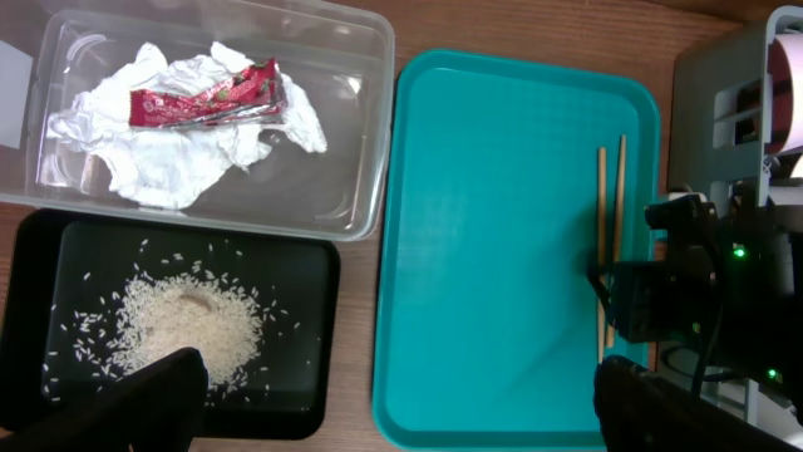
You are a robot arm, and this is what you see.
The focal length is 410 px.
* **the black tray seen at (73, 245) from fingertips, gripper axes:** left 12.2 inches, down 4.3 inches, forward 10.2 inches
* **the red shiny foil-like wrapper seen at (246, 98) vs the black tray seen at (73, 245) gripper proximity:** the red shiny foil-like wrapper
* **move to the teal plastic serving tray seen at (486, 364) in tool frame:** right 3.5 inches, down 9.9 inches, forward 10.1 inches
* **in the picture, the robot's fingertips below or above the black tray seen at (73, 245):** below
